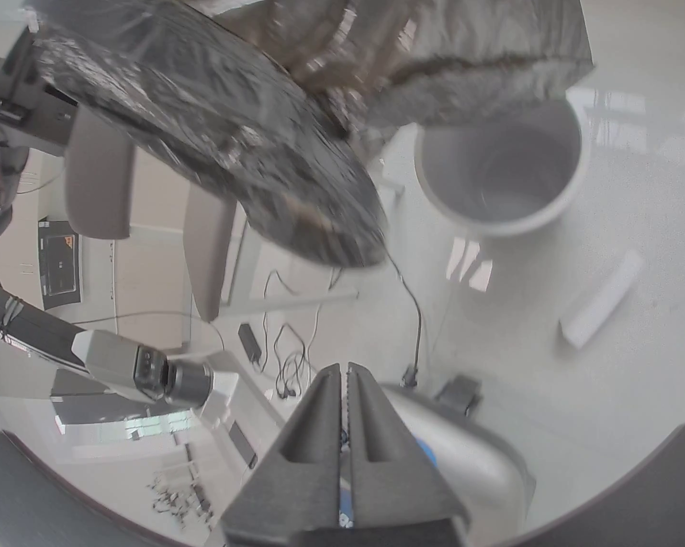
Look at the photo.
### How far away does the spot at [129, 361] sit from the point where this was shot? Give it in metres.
0.321 metres.

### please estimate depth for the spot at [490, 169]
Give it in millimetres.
413 millimetres.

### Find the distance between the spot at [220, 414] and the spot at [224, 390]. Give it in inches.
1.8 inches.

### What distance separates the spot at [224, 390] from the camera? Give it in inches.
16.1 inches.

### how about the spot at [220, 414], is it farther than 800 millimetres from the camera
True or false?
False.

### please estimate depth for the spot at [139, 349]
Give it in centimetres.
34.4 centimetres.

